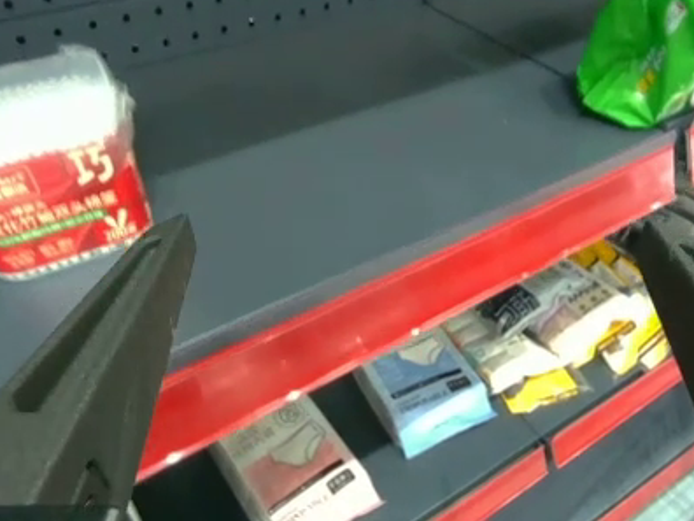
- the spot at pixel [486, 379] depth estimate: 27.3 inches
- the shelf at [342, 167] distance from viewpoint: 14.7 inches
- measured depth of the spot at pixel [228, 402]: 11.1 inches
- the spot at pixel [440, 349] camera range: 28.5 inches
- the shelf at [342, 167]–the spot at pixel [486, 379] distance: 16.5 inches
